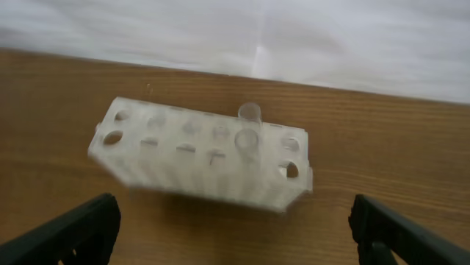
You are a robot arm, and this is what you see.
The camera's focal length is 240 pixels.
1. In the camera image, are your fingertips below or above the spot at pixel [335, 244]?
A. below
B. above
B. above
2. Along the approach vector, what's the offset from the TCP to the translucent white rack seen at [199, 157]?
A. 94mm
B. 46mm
A. 94mm
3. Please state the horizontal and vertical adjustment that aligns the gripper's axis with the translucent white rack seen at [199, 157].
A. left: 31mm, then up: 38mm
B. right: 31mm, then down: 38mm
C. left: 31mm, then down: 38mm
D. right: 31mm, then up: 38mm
C. left: 31mm, then down: 38mm
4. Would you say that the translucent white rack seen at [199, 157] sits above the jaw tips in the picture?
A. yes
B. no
A. yes
